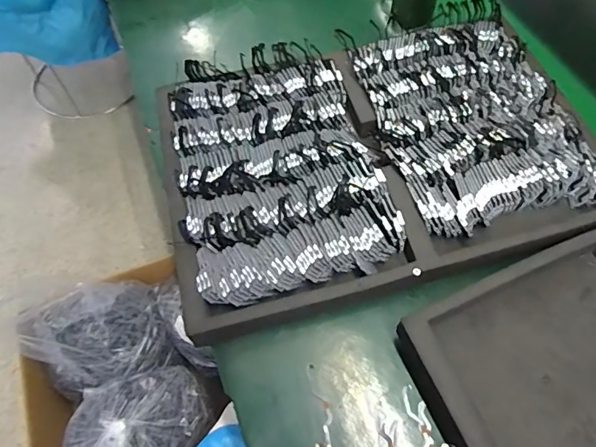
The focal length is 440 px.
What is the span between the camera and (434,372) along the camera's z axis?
32.8 cm

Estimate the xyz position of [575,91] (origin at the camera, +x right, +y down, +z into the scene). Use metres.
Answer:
(0.392, -0.187, 0.591)

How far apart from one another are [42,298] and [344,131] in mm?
751

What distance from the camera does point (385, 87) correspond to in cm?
47.3

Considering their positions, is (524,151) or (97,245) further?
(97,245)

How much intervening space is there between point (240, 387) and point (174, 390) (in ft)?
2.000

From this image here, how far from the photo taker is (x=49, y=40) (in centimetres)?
126.6

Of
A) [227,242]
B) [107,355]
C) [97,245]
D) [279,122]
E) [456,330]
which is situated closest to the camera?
[456,330]

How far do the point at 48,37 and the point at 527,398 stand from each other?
141.2 cm

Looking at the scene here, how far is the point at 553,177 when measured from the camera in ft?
1.310

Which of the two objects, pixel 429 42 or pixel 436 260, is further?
pixel 429 42

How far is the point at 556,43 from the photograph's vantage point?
973 millimetres

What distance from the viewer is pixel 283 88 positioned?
49.4 cm

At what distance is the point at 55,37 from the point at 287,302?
4.082ft

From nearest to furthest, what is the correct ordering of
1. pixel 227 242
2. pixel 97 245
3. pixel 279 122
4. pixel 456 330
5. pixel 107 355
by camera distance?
pixel 456 330, pixel 227 242, pixel 279 122, pixel 107 355, pixel 97 245

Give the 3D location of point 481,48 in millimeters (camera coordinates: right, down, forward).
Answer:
(212, -203, 494)

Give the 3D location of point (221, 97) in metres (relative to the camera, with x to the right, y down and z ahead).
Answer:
(-0.082, -0.138, 0.490)

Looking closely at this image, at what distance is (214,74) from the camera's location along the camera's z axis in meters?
0.525

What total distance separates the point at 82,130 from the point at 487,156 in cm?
138.4

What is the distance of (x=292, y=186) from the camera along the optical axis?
0.435 metres

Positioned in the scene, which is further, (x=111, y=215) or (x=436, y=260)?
(x=111, y=215)

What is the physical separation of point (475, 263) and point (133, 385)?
2.566 ft

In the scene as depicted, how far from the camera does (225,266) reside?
400 millimetres
